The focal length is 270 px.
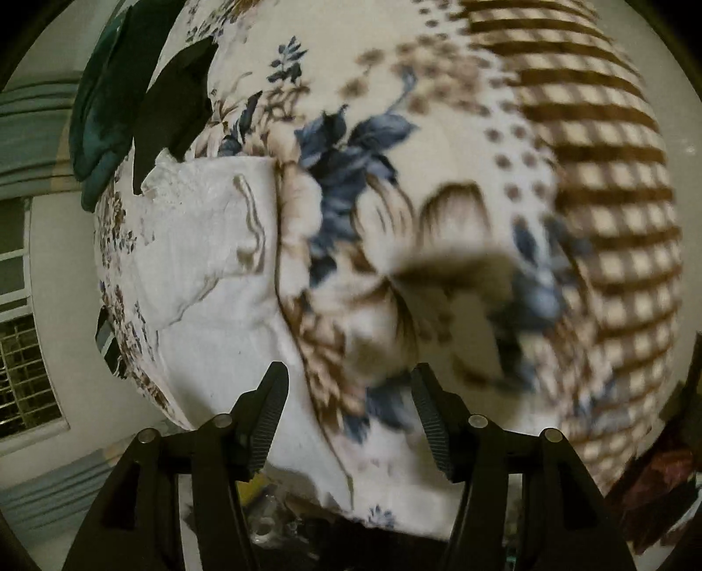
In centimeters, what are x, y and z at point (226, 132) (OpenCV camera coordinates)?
(-15.5, -20.9, 26.7)

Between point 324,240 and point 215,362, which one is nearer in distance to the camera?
point 324,240

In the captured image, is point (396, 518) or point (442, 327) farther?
point (396, 518)

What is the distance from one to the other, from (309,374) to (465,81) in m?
0.28

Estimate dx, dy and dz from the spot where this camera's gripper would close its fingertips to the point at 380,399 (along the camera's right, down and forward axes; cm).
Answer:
(2.5, 4.6, 7.8)

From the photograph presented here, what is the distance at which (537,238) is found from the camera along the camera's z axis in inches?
5.04

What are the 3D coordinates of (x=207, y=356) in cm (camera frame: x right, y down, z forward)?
(-21.6, 9.1, 36.5)

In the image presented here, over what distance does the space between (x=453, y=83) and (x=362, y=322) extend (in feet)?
0.61

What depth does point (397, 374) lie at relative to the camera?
19.5 centimetres

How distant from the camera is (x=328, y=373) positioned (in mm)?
231

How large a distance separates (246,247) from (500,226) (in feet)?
0.70

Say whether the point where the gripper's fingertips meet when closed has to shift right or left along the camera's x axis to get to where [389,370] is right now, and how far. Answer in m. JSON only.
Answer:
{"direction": "right", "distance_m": 0.030}

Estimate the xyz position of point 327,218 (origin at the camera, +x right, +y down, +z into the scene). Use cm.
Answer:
(-1.6, -6.1, 20.1)

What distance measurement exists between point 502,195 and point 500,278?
0.05 metres

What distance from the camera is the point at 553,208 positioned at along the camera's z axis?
0.390 feet

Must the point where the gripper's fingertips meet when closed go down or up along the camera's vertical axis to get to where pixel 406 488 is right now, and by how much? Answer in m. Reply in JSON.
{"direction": "down", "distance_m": 0.156}

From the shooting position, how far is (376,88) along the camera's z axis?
15.6cm

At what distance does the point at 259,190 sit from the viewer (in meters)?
0.23

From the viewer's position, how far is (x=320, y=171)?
19.8cm

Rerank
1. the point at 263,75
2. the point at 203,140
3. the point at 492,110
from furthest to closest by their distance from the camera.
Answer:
the point at 203,140 > the point at 263,75 > the point at 492,110

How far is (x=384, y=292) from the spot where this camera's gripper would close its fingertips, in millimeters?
73

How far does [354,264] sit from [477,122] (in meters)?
0.13

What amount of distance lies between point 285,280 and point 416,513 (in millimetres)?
285

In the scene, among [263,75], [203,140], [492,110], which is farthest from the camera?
[203,140]

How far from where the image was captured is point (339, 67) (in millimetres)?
166

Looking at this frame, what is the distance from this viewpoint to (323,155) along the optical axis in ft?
0.64

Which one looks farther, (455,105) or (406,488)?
(406,488)
